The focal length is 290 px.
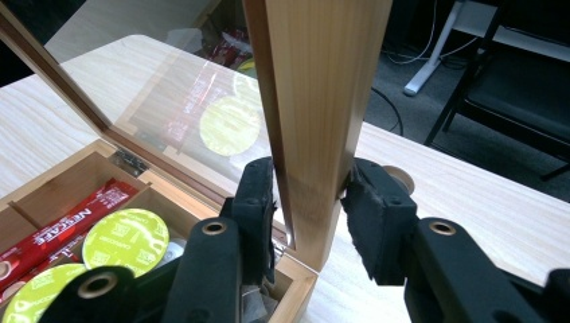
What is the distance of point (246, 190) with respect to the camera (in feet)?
0.262

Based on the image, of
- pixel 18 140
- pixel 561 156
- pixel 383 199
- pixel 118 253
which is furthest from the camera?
pixel 561 156

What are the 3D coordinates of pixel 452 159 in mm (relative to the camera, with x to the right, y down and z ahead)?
(220, -4, 378)

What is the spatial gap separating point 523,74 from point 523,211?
0.864 metres

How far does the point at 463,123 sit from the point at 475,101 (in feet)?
2.173

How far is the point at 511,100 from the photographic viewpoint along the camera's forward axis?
84.4 cm

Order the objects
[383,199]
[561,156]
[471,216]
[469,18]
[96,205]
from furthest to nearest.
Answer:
[469,18], [561,156], [471,216], [96,205], [383,199]

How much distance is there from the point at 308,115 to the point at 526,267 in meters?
0.334

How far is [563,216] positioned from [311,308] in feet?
1.019

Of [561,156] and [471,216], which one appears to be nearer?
[471,216]

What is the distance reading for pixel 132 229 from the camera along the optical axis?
20.7 centimetres

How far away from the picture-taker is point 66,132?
0.375 m

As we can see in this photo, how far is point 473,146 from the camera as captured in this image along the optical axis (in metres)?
1.341

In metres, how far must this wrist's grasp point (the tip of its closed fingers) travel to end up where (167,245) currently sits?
0.141

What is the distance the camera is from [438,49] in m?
1.680

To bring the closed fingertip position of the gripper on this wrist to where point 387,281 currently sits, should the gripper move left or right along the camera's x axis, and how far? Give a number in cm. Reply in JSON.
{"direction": "right", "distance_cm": 1.9}

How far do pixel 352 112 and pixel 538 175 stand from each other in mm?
1591

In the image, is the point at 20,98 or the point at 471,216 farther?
the point at 20,98

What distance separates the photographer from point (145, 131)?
0.231 meters

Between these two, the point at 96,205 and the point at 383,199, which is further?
the point at 96,205

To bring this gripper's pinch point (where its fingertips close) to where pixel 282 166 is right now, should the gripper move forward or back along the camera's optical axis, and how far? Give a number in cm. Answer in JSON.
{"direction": "back", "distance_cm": 2.0}

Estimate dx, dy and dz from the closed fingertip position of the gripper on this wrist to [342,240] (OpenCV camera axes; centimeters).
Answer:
(4.9, 7.0, 18.0)

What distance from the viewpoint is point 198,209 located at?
0.221m

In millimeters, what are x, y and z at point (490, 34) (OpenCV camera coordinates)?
(563, -349, 790)

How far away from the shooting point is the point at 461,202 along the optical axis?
0.332 metres

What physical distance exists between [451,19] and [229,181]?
1.809 metres

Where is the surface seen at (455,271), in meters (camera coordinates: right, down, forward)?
(0.032, 0.020, 0.054)
